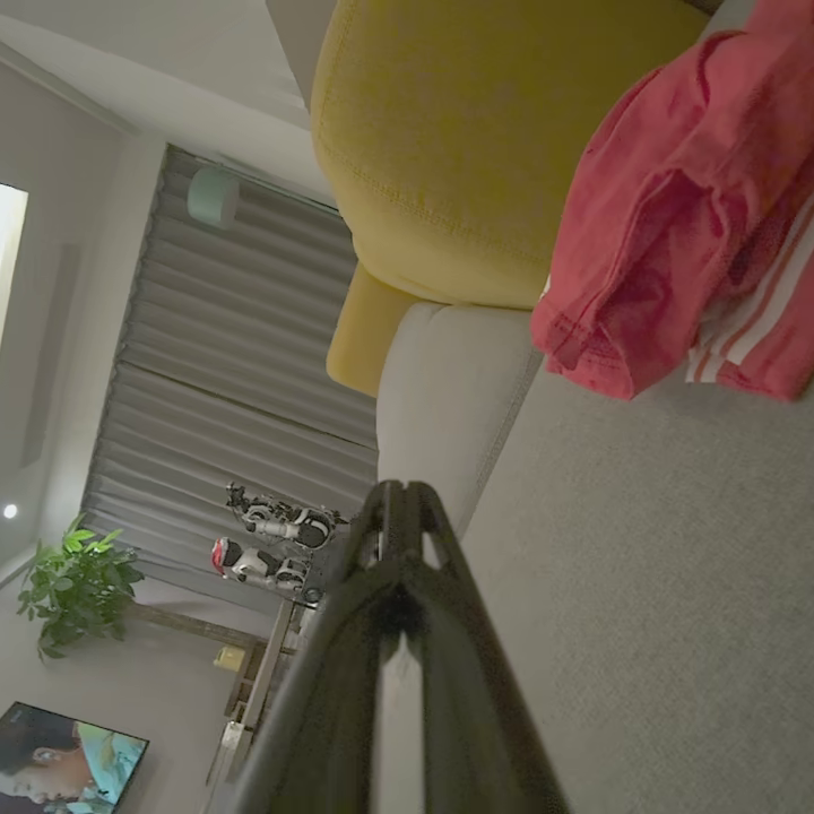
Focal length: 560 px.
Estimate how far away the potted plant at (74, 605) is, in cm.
323.8
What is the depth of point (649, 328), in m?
0.227
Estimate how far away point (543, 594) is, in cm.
31.9
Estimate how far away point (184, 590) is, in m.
4.270
